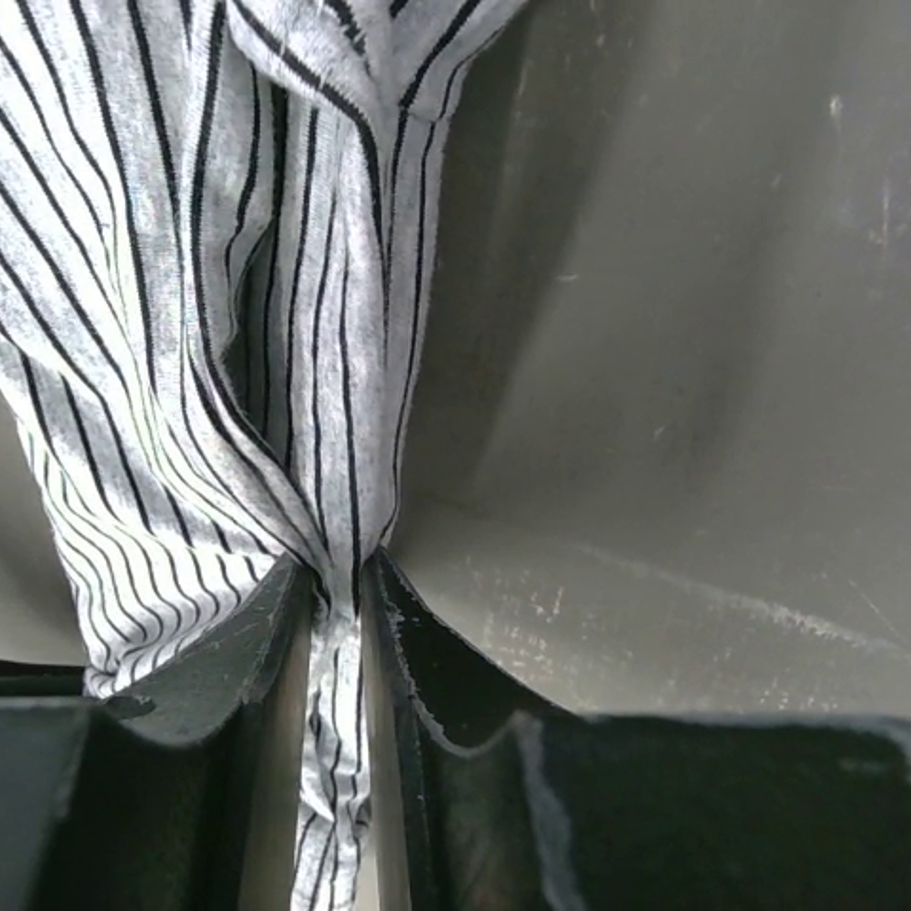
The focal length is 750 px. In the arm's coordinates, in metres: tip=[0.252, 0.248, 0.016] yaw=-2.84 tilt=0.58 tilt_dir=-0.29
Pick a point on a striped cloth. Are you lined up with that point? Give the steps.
Striped cloth: pixel (167, 204)
Going straight down, the gripper lands at: (336, 562)
Gap right in the image ≈ -0.021 m
Gap up in the image ≈ 0.069 m
Image right, in the arm's axes = (cos(yaw), sin(yaw)) = (cos(-2.84), sin(-2.84)) = (-0.955, -0.297)
Image up, in the arm's axes = (-sin(yaw), cos(yaw)) = (0.297, -0.955)
Move = gap right × image right + gap up × image up = -0.021 × (-0.955, -0.297) + 0.069 × (0.297, -0.955) = (0.041, -0.060) m
New position = tip + move = (0.252, 0.248) + (0.041, -0.060) = (0.293, 0.188) m
Distance to move = √(0.041² + (-0.060)²) = 0.073 m
Lined up (within 0.02 m)? 0.073 ≥ 0.02, so no
